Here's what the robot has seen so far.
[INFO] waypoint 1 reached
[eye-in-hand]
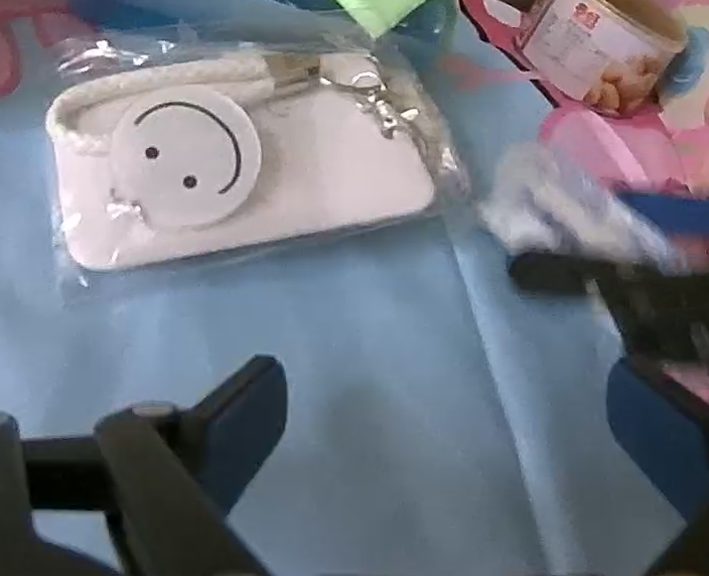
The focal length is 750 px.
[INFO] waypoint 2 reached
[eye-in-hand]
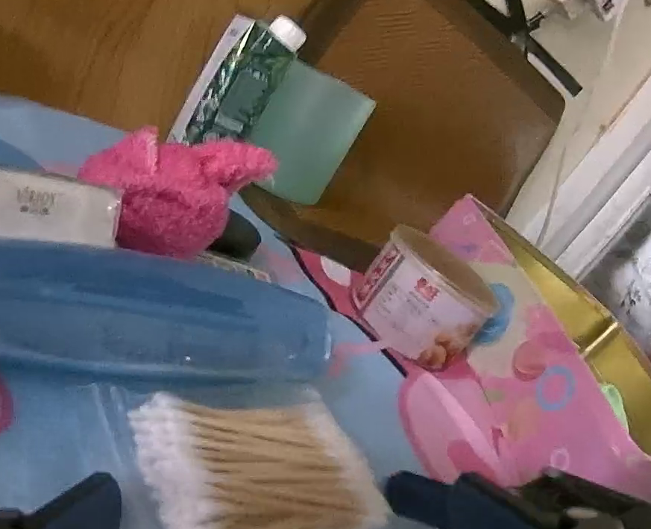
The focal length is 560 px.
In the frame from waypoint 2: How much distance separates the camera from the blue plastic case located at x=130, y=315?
15.1 cm
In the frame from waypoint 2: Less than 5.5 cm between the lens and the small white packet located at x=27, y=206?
no
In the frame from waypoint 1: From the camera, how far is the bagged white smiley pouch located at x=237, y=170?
19.9 cm
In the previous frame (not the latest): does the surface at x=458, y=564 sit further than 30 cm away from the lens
no
